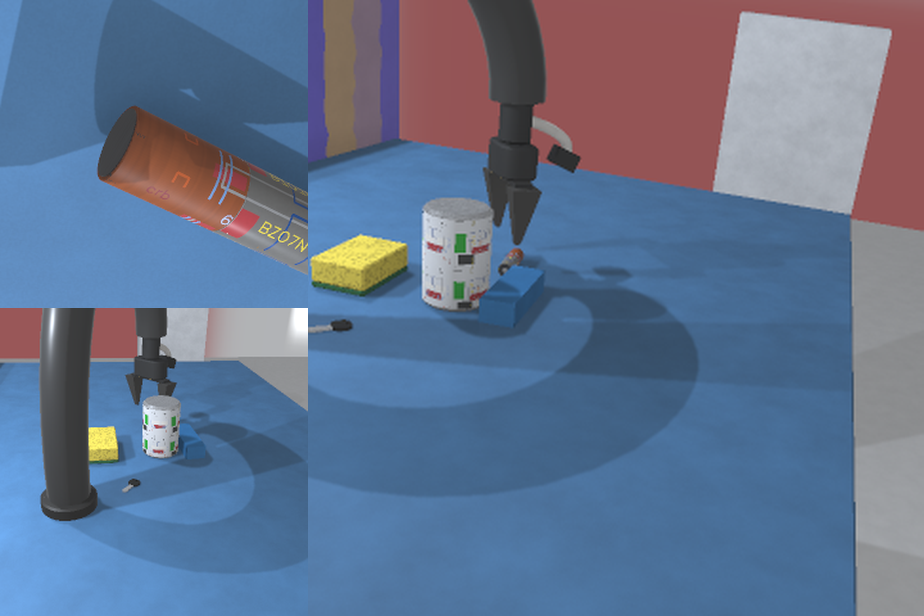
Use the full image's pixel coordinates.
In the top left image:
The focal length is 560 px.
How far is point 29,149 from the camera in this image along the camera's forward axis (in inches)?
5.14

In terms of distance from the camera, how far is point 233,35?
0.127 metres

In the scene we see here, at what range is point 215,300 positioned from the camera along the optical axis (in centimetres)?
16.0

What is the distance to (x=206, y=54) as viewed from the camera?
128 mm

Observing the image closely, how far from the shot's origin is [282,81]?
13.4 cm

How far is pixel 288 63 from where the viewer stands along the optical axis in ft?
0.433
